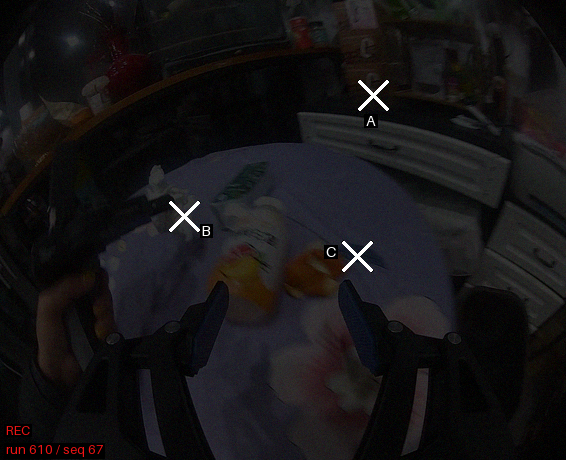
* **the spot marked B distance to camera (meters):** 0.244
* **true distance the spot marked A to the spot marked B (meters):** 0.896
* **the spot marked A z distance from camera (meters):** 0.740
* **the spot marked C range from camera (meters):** 0.224
